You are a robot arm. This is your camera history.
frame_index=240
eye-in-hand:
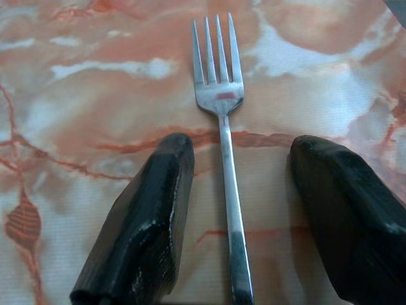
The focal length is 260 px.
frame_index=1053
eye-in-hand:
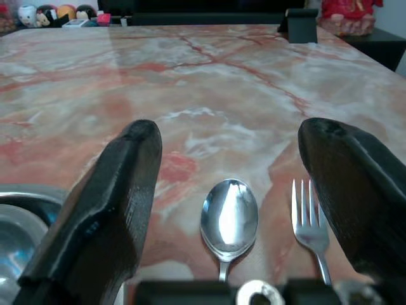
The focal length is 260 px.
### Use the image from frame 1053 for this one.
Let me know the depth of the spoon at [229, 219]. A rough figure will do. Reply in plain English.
164 mm from the camera.

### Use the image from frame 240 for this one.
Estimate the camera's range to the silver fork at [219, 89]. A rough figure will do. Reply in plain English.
That's 121 mm.

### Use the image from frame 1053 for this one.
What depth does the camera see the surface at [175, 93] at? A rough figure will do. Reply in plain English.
Roughly 353 mm from the viewpoint.

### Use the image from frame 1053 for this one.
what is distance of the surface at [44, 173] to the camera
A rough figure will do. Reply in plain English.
Its depth is about 218 mm.

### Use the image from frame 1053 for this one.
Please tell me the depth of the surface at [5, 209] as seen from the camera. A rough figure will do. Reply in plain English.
Close to 122 mm.

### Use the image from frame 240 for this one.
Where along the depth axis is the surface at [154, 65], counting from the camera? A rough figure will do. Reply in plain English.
I'd say 136 mm.

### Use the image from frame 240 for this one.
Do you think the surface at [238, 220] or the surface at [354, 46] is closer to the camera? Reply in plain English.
That would be the surface at [238, 220].

